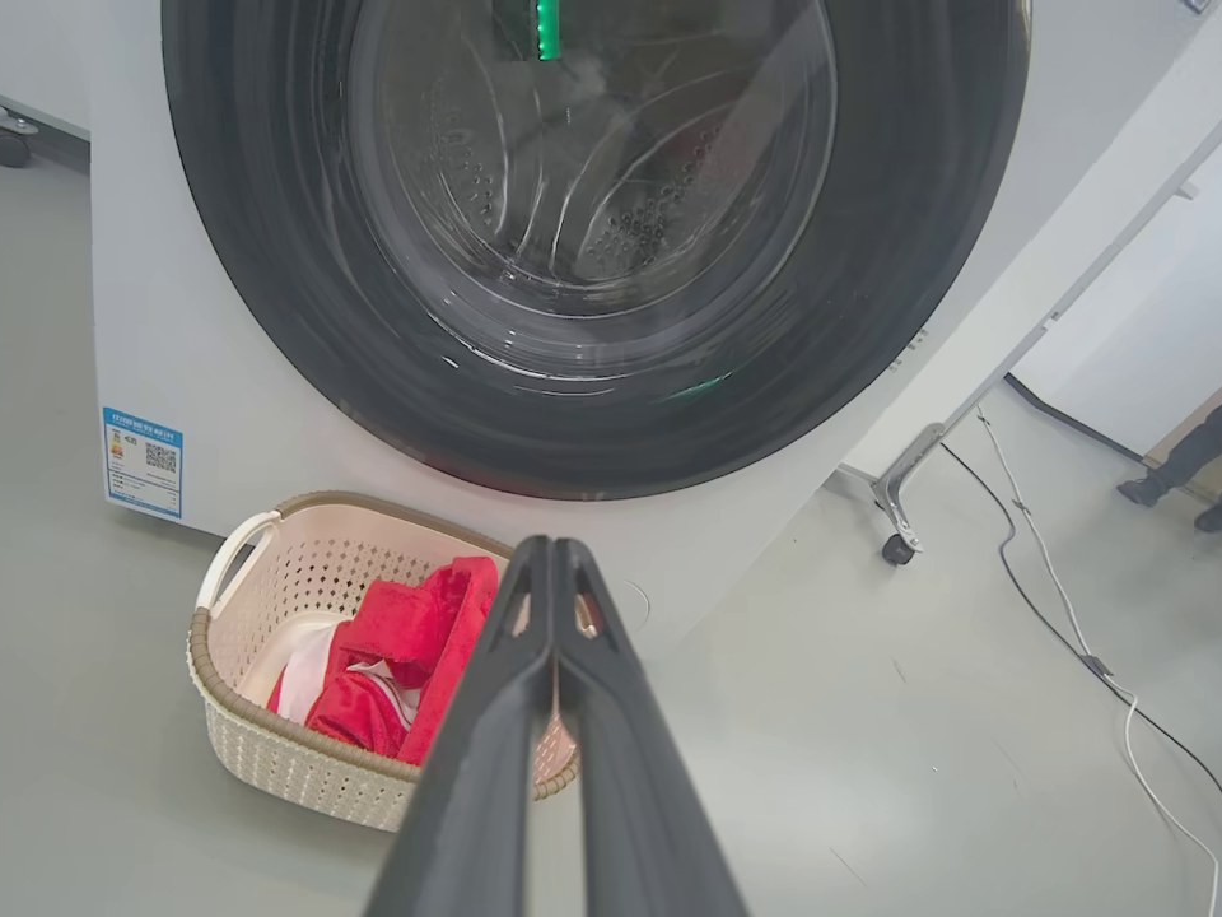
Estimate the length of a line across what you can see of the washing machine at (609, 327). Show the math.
Real size ≈ 54.9 cm
Edges: (96, 327), (922, 327)
Size in the image = 922 − 96 = 826 px
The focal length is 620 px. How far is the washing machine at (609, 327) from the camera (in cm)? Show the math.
Distance = focal length × real size ÷ size in the image = 620 × 54.9 ÷ 826 = 41.2 cm
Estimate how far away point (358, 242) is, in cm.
38.1
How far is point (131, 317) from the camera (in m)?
0.42
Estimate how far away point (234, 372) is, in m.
0.45
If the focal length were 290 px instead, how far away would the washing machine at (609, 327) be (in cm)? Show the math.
Distance = focal length × real size ÷ size in the image = 290 × 54.9 ÷ 826 = 19.3 cm
